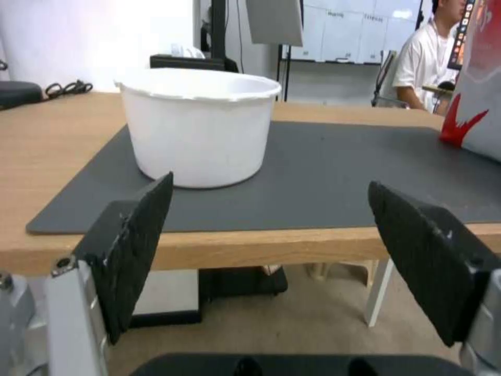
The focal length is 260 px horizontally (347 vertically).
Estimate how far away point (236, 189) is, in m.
0.35
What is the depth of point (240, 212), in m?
0.30
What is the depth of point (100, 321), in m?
0.08
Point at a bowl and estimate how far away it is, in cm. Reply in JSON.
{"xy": [199, 126], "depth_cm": 29.4}
